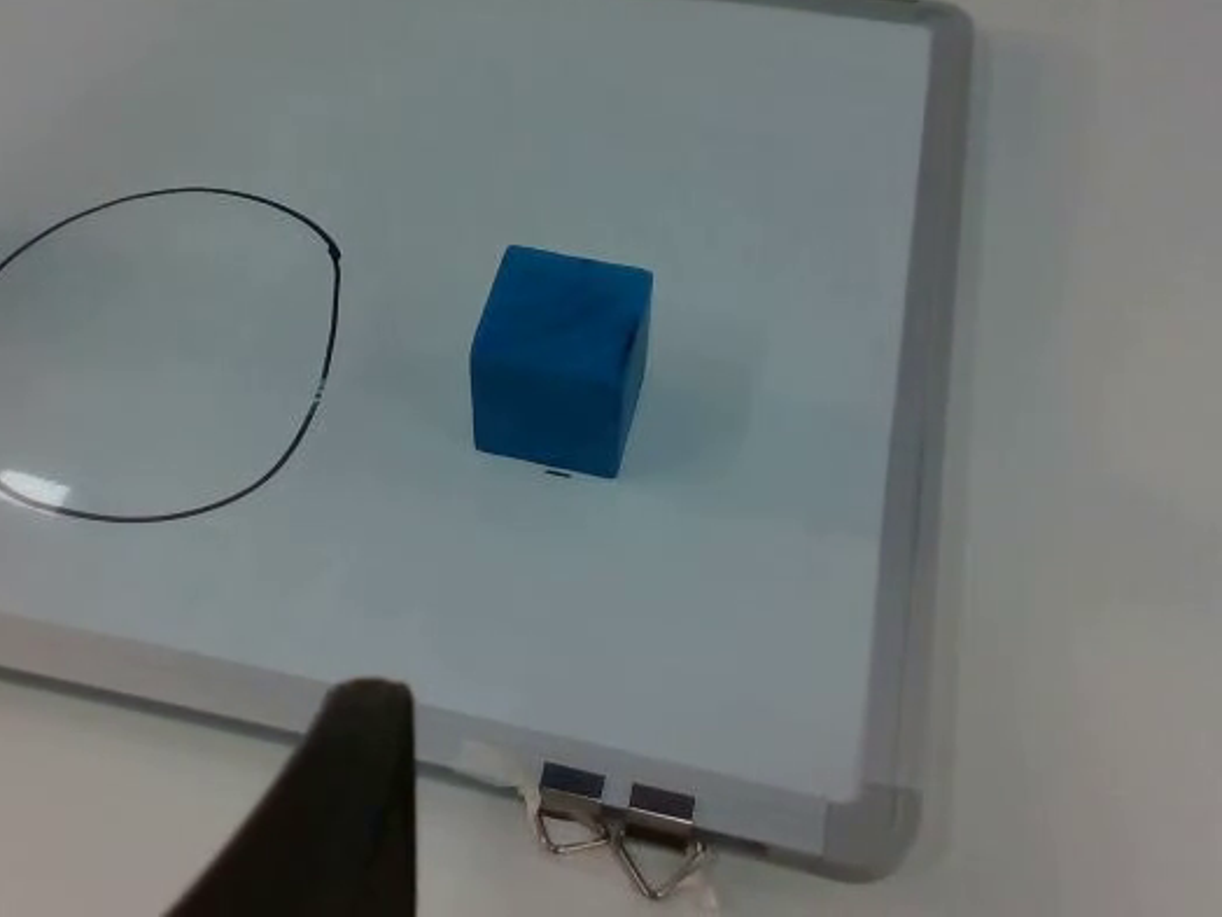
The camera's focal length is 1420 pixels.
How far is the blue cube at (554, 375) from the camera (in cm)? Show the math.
Actual size ≈ 6.7 cm
Edge pixels: (539, 463), (576, 257)
Size in the image = √((576 - 539)² + (463 - 257)²) = 209 px
Distance = focal length · actual size / size in the image = 1420 · 6.7 / 209 = 45.5 cm
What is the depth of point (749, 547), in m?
0.436
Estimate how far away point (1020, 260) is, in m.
0.516
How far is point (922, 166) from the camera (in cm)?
54.5
